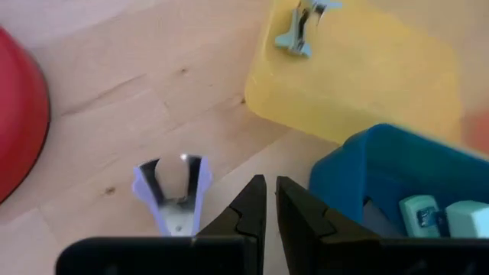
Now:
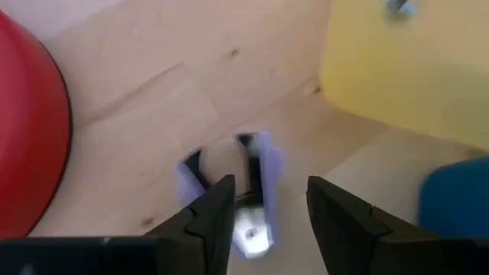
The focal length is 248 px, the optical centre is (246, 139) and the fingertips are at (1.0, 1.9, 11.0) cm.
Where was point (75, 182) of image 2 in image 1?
[50, 158]
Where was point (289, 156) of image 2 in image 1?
[218, 147]
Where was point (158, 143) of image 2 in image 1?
[121, 132]
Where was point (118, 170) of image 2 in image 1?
[87, 151]
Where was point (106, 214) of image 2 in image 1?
[76, 184]
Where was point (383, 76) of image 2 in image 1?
[288, 96]
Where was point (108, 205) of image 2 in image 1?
[77, 177]
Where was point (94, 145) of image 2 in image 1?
[68, 132]
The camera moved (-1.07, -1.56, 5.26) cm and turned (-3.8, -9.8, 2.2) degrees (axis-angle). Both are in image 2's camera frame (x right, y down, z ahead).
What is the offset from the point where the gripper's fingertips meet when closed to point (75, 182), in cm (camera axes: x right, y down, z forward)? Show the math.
In image 1: (50, 158)
Lens distortion: small
With the camera's turn undone = (50, 158) rotated by (3.8, 9.8, -2.2) degrees = (112, 146)
Disparity in x = 112 - 75 = 37 px
Pixels from centre = 112 - 246 = -134 px
Depth = (focal length × move right - pixels from centre × move ahead) / disparity = (248 × (-1.07) - (-134) × 5.26) / 37 = (-265.36 - (-704.84)) / 37 = 439.48 / 37 = 11.9 cm
Right of the camera = (x - centre x) × depth / focal length = (75 - 246) × 11.9 / 248 = -8.2 cm
Down from the camera = (y - centre y) × depth / focal length = (182 - 139) × 11.9 / 248 = 2.1 cm
Offset = (right, down, depth) - fingertips = (-8.2, 2.1, 11.9) - (1.0, 1.9, 11.0) = (-9.2, 0.2, 0.9) cm
Between the fingers? no
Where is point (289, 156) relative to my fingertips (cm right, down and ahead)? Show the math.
In image 1: (218, 147)
Lens distortion: small
With the camera's turn undone = (218, 147) rotated by (3.8, 9.8, -2.2) degrees = (261, 131)
Disparity in x = 261 - 289 = -28 px
Pixels from centre = 261 - 246 = 15 px
Depth = (focal length × move right - pixels from centre × move ahead) / disparity = (248 × (-1.07) - 15 × 5.26) / (-28) = (-265.36 - 78.9) / (-28) = -344.26 / (-28) = 12.3 cm
Right of the camera = (x - centre x) × depth / focal length = (289 - 246) × 12.3 / 248 = 2.1 cm
Down from the camera = (y - centre y) × depth / focal length = (156 - 139) × 12.3 / 248 = 0.8 cm
Offset = (right, down, depth) - fingertips = (2.1, 0.8, 12.3) - (1.0, 1.9, 11.0) = (1.1, -1.1, 1.3) cm
Between the fingers? no
